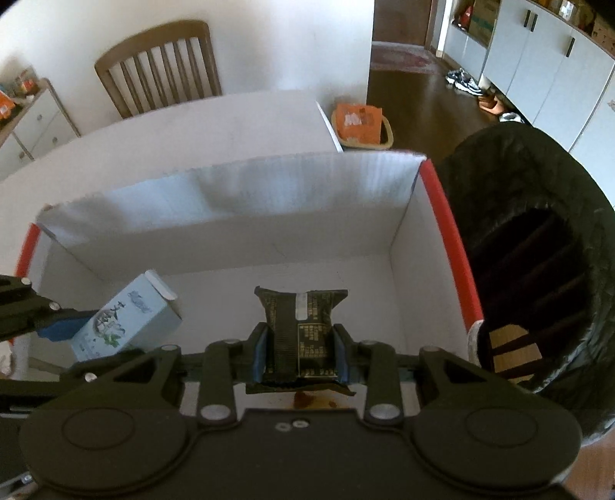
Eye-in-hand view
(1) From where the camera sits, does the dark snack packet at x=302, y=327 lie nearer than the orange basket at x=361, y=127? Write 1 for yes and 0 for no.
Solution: 1
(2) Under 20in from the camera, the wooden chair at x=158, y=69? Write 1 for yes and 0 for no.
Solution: 0
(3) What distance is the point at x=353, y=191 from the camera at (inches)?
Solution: about 7in
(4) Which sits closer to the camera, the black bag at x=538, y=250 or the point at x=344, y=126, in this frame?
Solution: the black bag at x=538, y=250
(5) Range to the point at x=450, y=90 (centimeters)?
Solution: about 170cm
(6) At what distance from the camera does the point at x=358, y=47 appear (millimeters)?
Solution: about 909mm
